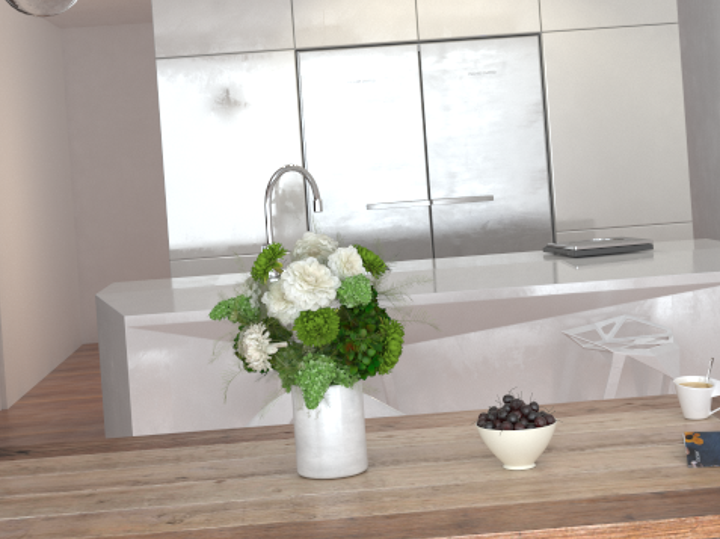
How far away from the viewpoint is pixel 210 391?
13.9 feet

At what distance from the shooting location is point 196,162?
6.03 m

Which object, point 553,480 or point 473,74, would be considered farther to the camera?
point 473,74

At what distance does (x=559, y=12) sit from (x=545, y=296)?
7.39 feet

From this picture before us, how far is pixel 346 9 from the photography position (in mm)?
6014

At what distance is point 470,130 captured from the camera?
6.09 metres

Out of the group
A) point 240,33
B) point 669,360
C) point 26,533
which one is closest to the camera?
point 26,533

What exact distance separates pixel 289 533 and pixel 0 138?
21.0 ft

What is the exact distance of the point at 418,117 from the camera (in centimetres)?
608

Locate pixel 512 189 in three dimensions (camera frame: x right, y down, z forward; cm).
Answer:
(70, -37, 613)

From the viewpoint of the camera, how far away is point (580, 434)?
267 centimetres

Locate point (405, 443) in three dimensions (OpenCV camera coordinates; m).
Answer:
(0.09, 0.34, 2.70)

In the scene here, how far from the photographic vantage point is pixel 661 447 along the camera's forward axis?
251cm

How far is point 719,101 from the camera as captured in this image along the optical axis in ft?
21.1

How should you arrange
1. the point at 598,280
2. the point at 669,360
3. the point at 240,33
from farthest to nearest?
the point at 240,33
the point at 598,280
the point at 669,360

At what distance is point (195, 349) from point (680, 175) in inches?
112

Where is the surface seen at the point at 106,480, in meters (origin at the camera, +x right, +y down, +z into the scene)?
(-0.48, 0.40, 2.55)

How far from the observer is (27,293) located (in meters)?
8.61

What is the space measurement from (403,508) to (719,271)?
91.7 inches

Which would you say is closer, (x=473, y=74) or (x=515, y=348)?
(x=515, y=348)

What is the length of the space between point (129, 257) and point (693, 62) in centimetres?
532

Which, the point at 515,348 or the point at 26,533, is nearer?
the point at 26,533

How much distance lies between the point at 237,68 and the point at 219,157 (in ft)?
1.35
